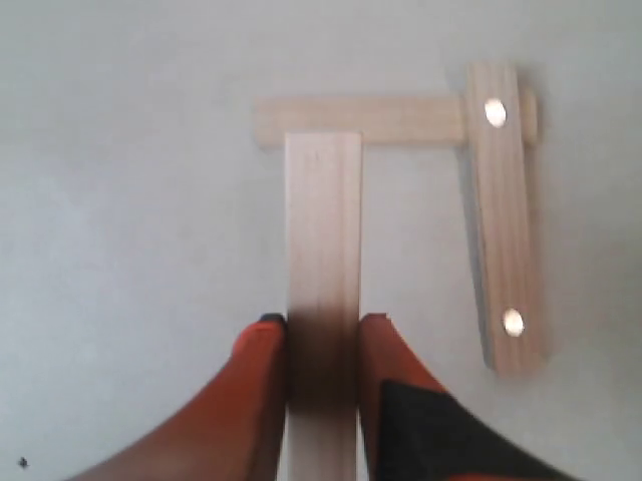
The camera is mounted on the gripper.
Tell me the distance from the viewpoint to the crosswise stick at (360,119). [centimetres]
19.4 cm
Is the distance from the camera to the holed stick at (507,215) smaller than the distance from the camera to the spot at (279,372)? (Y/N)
N
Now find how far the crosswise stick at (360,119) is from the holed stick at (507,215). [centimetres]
6.6 cm
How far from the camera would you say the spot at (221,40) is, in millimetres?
201 mm
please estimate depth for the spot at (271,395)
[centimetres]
8.0 cm
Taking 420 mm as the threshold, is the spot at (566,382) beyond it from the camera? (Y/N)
N
